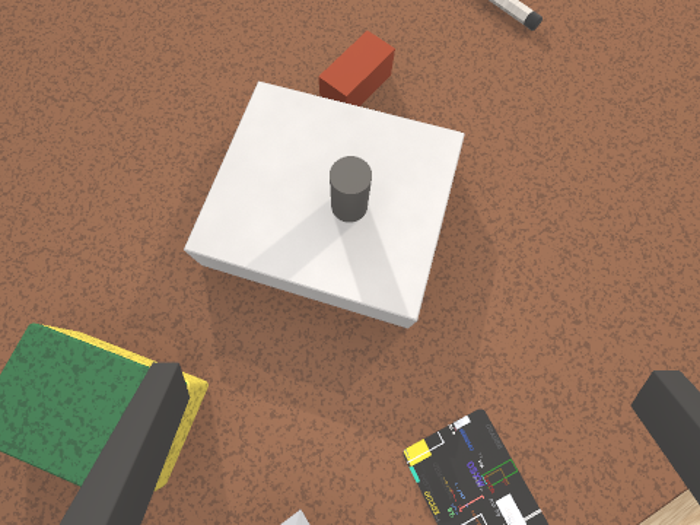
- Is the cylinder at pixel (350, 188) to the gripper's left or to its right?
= left
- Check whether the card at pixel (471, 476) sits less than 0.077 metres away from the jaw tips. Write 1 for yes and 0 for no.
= 0
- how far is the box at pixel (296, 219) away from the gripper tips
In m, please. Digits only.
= 0.158
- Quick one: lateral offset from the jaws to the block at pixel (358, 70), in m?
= left 0.007
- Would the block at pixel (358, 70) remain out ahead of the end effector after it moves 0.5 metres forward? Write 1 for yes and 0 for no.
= 0
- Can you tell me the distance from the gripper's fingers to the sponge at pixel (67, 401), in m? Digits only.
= 0.190
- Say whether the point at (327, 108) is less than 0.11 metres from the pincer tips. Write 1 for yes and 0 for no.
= 0
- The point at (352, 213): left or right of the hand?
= left
